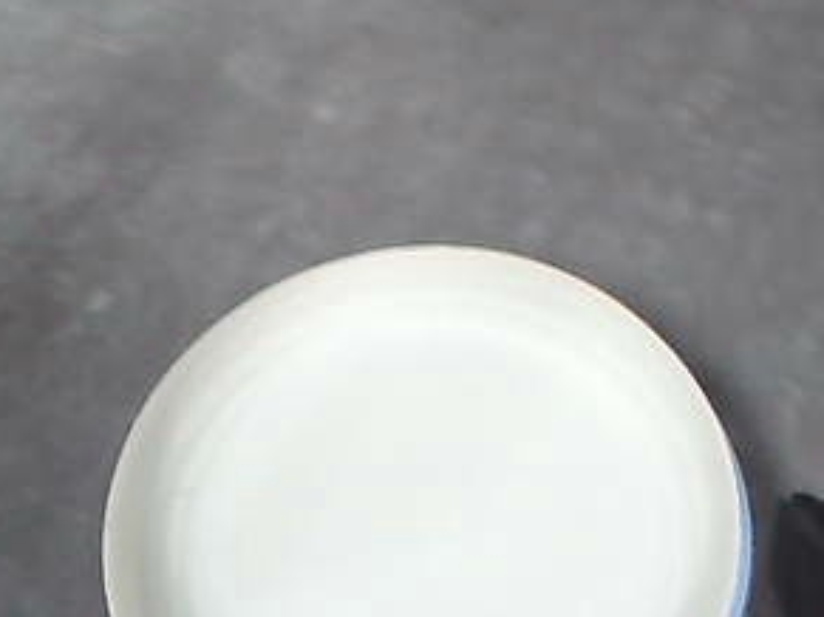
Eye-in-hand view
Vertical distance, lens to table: 0.391 meters.
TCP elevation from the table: 0.283 meters.
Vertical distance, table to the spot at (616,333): 0.019 meters.
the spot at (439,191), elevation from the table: 0.000 meters.
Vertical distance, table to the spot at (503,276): 0.024 meters.
